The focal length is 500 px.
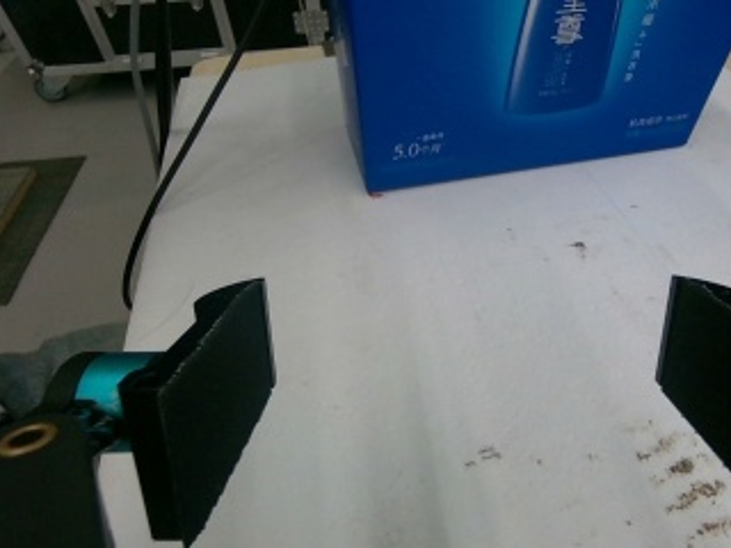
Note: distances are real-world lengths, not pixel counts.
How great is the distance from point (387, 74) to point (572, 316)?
0.559ft

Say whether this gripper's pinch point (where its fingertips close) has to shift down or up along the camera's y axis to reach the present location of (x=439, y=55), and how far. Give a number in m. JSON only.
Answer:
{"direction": "up", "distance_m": 0.130}

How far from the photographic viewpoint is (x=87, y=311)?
3.891 ft

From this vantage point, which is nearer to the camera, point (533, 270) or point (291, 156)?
point (533, 270)

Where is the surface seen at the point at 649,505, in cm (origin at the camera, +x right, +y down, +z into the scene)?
(11.5, 9.4, 19.0)

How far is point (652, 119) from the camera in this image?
333 millimetres

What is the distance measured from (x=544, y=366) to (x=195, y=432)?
202 mm

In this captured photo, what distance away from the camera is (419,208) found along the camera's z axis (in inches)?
12.91

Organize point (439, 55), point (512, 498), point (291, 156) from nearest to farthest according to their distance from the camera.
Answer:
point (512, 498) < point (439, 55) < point (291, 156)

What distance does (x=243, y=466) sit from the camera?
0.716ft

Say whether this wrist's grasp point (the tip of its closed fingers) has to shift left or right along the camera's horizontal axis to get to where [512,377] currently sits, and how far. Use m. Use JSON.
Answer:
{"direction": "right", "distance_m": 0.052}

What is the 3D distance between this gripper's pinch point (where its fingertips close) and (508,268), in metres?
0.186

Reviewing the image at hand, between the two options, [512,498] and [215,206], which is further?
[215,206]

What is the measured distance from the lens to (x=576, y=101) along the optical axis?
313 millimetres

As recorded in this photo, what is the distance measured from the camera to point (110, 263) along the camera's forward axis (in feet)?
4.237

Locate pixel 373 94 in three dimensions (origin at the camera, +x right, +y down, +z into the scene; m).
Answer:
(0.005, -0.105, 0.290)

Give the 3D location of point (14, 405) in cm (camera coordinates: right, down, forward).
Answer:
(-23.9, 9.0, 36.2)

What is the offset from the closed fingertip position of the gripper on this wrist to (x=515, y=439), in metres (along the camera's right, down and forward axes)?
(0.047, 0.067, 0.103)

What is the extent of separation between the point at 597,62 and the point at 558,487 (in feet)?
0.815

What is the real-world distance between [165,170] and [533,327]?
0.932ft

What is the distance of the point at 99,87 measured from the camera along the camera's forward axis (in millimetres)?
1990

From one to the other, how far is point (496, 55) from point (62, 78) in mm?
2134

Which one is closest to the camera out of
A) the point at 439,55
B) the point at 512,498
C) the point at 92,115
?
the point at 512,498

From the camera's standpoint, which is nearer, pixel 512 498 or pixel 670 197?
pixel 512 498

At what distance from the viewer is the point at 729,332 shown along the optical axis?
0.077 m

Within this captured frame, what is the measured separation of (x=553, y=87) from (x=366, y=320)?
0.189m

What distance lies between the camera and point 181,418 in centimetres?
6.9
